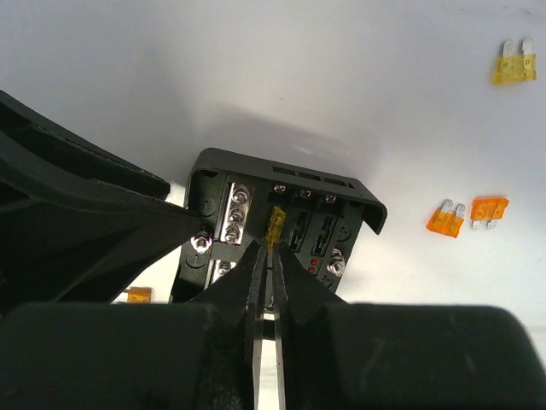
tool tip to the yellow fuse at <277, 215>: 1.6 cm
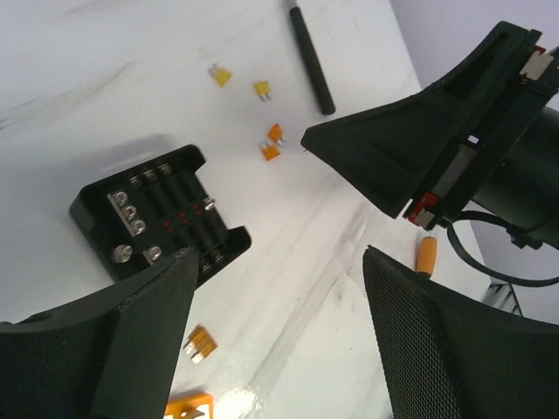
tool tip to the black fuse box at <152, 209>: 10.3 cm
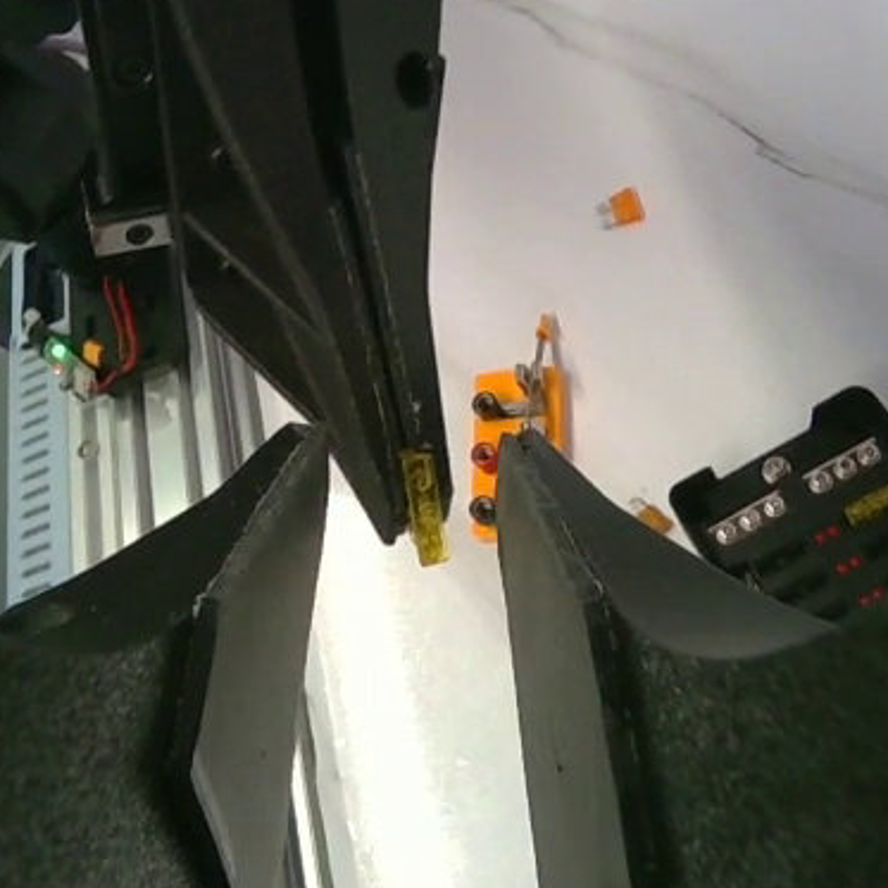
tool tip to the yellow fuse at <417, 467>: 2.0 cm
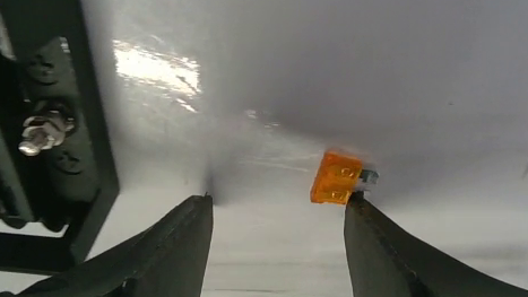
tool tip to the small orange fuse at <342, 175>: 2.7 cm
